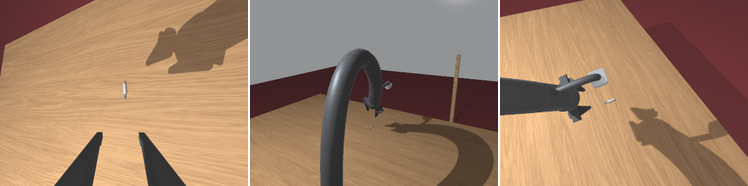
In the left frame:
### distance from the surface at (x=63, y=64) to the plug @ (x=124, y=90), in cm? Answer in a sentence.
The straight-line distance between the surface at (x=63, y=64) and the plug @ (x=124, y=90) is 26.5cm.

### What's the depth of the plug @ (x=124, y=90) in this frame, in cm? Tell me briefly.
The distance between the lens and the plug @ (x=124, y=90) is 29.7cm.

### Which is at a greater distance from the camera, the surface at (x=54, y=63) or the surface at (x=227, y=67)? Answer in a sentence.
Comparing how far the surface at (x=54, y=63) and the surface at (x=227, y=67) are from the camera, the farther is the surface at (x=54, y=63).

